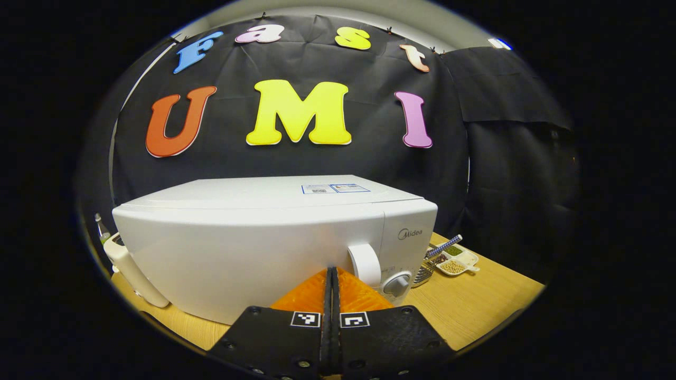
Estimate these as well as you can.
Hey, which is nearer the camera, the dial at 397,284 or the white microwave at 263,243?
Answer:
the white microwave
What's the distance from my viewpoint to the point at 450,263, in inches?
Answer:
about 13.2 inches
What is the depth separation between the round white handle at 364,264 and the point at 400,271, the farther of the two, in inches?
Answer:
about 1.7 inches
